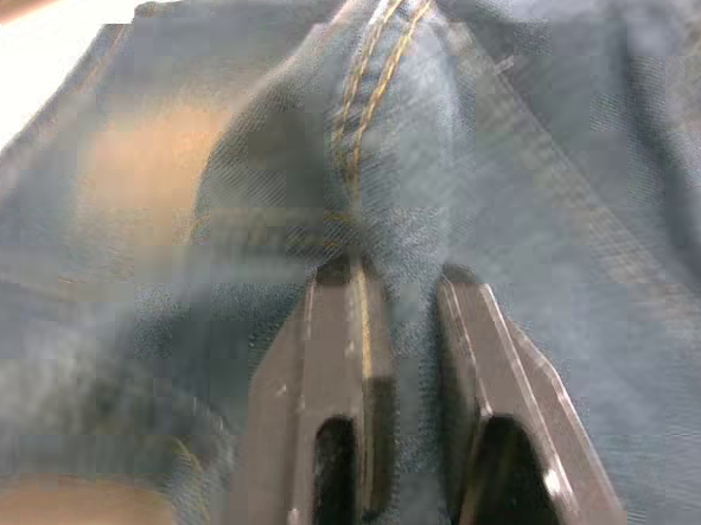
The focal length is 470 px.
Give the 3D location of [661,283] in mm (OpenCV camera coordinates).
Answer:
(77, 5, 113)

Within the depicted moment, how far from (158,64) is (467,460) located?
0.678 feet

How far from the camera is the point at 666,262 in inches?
4.54

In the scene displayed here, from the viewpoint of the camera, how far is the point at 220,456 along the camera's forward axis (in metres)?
0.090

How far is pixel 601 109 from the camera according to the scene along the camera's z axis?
5.29 inches

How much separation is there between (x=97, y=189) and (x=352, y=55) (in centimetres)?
13.0

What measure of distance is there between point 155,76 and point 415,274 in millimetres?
173

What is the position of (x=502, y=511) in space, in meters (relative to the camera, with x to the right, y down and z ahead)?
(0.020, 0.033, 0.060)

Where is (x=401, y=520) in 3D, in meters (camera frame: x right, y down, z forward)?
(0.007, 0.038, 0.067)

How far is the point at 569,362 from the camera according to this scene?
0.101 meters

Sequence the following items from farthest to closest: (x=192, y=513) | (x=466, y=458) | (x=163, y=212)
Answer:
(x=163, y=212), (x=192, y=513), (x=466, y=458)

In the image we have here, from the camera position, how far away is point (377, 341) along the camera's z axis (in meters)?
0.066

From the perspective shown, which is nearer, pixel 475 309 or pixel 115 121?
pixel 475 309

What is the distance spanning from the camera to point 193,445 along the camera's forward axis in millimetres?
93

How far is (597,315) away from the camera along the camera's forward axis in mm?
109

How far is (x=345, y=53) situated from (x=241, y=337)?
0.201 ft

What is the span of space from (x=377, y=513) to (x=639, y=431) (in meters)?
0.064

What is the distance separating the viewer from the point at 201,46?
20.0 centimetres

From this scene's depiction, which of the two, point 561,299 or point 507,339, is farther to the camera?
point 561,299

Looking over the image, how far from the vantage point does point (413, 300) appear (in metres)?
0.078

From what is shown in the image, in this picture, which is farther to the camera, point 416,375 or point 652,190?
point 652,190

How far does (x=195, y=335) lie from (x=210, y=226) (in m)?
0.026

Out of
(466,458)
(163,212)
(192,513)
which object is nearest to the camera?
(466,458)
